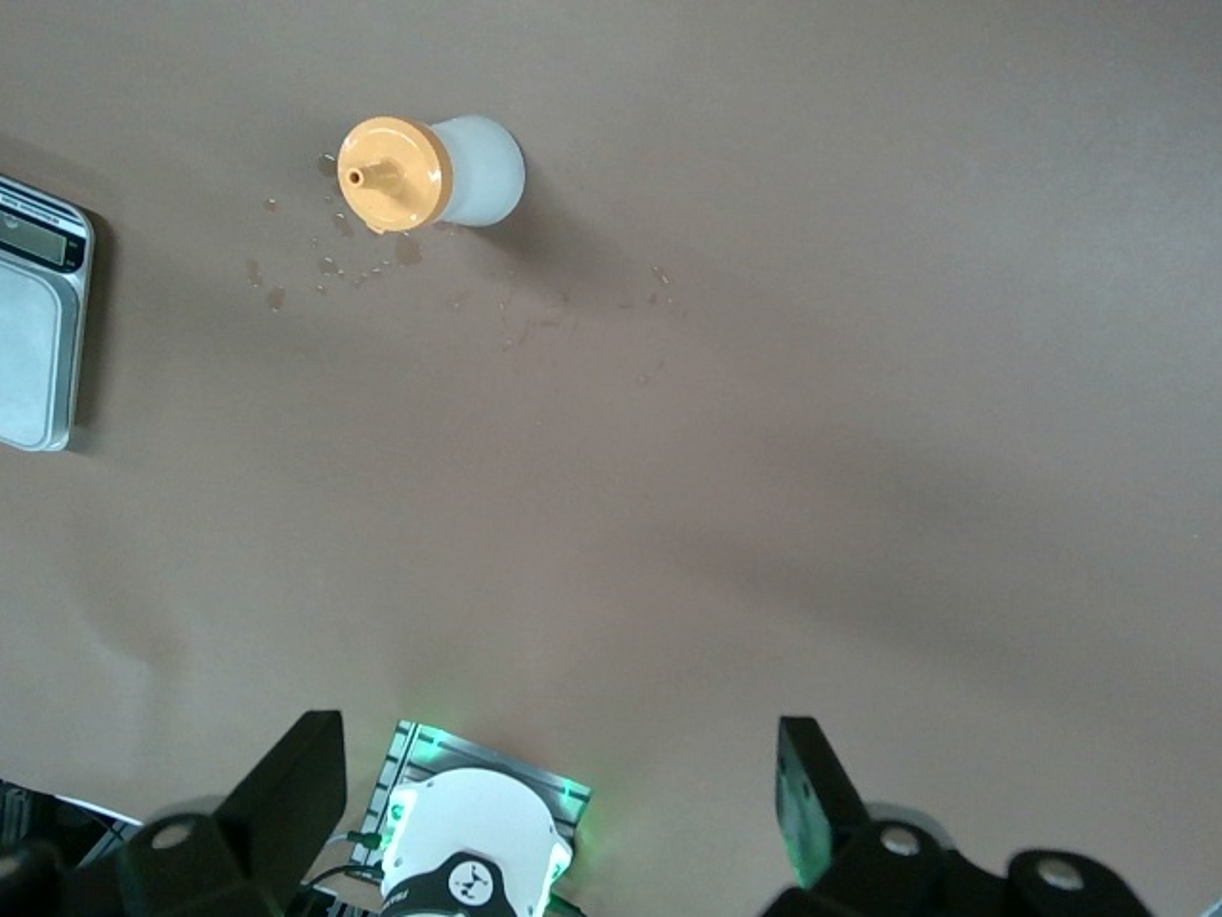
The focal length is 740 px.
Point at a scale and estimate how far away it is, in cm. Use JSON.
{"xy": [44, 230], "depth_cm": 52.9}
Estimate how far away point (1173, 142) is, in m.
0.464
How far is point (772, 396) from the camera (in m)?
0.547
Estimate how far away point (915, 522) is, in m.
0.573
